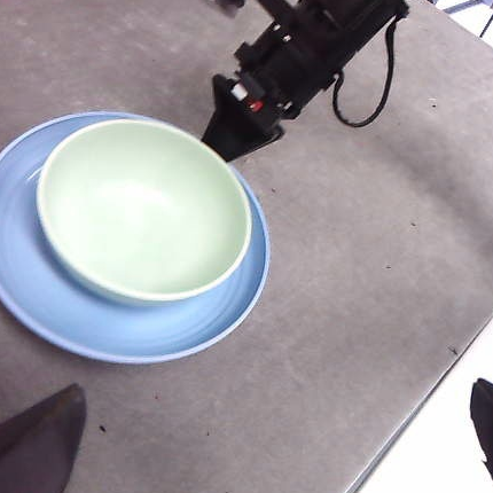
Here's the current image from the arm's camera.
- Are my finger tips less than 500 mm off from the blue plate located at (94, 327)? Format: JSON
- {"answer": true}
- Should the end effector go left or right so it's aligned with the green bowl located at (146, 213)? Format: JSON
- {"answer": "left"}
- The green bowl: still ahead of the fingertips after they advance 200 mm in the direction they face? Format: JSON
- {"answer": true}
